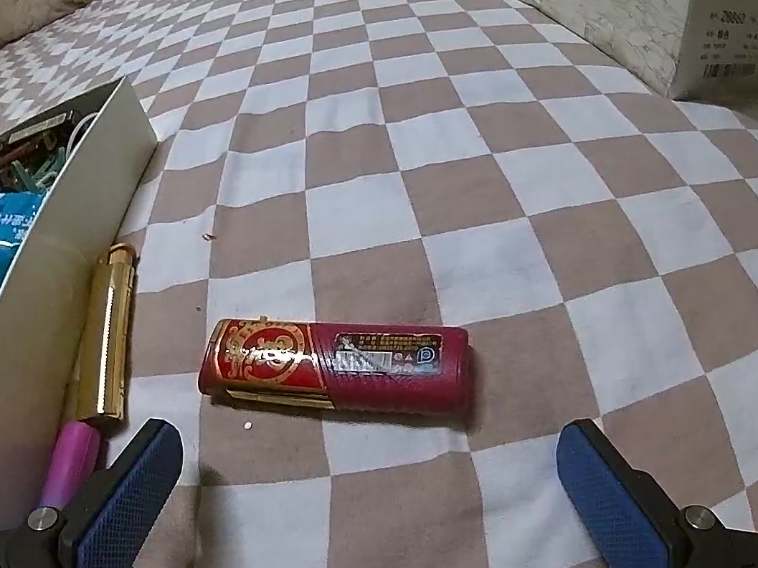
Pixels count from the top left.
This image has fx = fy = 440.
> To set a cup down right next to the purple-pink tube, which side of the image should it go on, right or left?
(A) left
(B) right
A
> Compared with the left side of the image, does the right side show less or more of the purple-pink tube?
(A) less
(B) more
A
